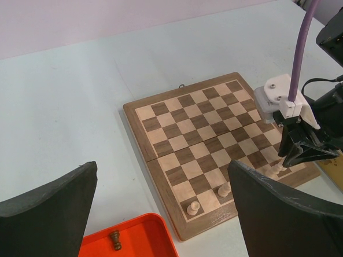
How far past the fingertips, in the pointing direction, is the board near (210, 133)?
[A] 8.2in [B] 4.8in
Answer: A
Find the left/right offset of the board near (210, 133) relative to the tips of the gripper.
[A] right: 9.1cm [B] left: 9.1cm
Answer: A
